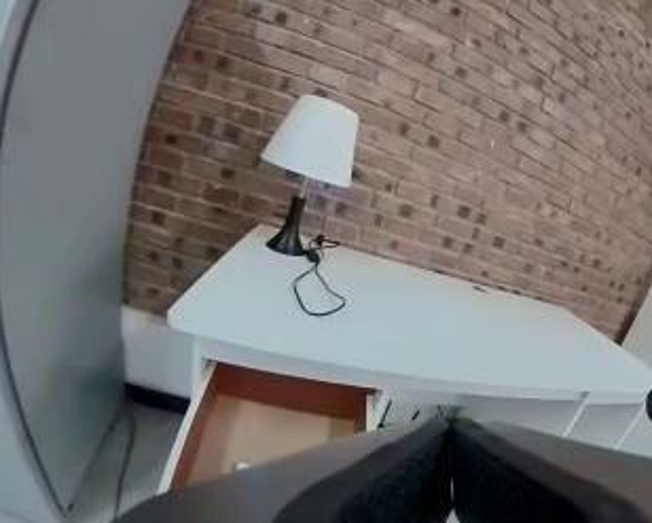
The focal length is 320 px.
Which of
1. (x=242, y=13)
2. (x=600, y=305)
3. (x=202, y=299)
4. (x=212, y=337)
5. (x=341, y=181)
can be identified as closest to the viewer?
(x=212, y=337)

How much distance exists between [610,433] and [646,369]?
0.240 meters

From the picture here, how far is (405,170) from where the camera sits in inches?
38.12

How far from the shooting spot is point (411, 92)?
2.932 ft

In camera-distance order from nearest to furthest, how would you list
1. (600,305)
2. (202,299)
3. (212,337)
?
(212,337) < (202,299) < (600,305)

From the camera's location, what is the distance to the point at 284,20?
842 mm

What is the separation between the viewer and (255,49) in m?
0.869

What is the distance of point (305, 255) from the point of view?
838mm

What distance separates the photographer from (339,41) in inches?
33.71

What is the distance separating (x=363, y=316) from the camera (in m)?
0.600

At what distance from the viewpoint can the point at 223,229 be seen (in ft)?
3.366

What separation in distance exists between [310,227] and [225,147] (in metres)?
0.344

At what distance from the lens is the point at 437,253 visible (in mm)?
1050

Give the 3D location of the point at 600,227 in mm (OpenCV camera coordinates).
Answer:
(1137, -156, 1017)

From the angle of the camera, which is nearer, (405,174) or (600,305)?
(405,174)

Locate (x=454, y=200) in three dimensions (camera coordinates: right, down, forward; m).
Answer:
(0.413, -0.210, 0.993)

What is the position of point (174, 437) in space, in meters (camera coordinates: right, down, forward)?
(-0.548, 0.579, 1.053)

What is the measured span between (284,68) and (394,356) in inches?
33.10

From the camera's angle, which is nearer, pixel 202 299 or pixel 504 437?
pixel 504 437

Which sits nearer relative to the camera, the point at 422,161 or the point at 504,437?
the point at 504,437

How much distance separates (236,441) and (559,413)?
29.91 inches

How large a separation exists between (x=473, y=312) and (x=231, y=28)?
1.052m

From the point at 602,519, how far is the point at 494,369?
1.837 feet
